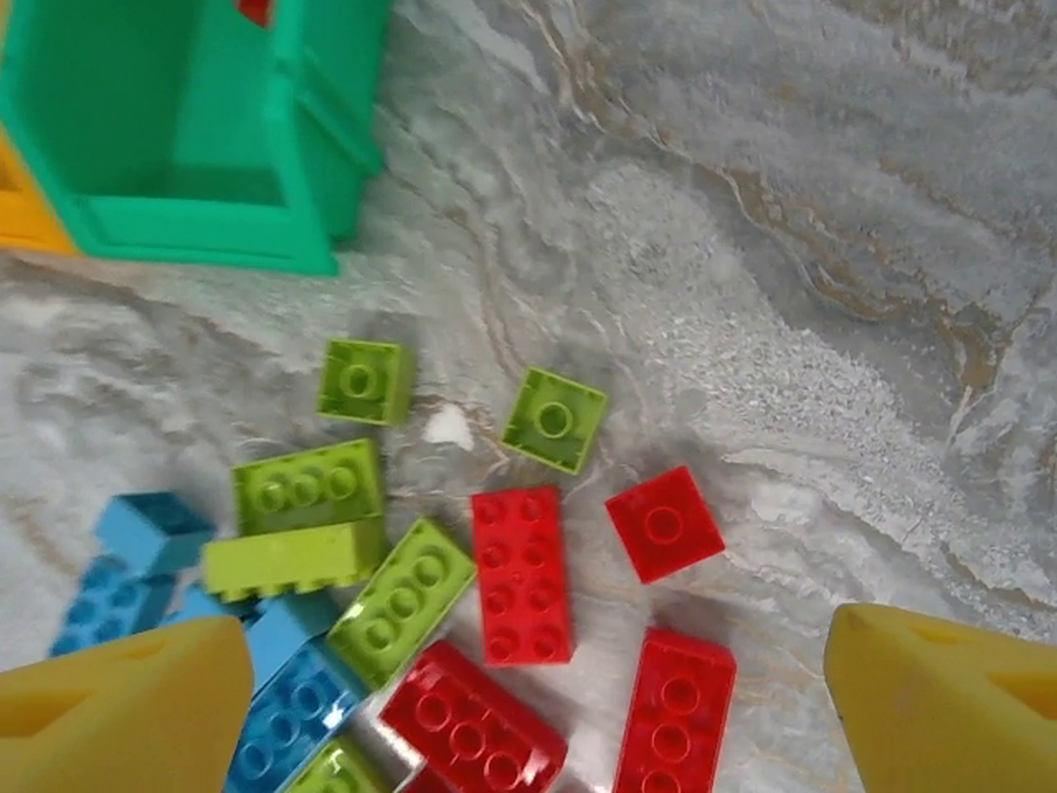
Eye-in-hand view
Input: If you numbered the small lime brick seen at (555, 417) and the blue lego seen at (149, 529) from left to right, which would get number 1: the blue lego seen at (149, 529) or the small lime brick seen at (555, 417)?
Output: the blue lego
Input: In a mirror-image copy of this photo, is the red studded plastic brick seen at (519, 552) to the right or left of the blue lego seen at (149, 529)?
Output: left
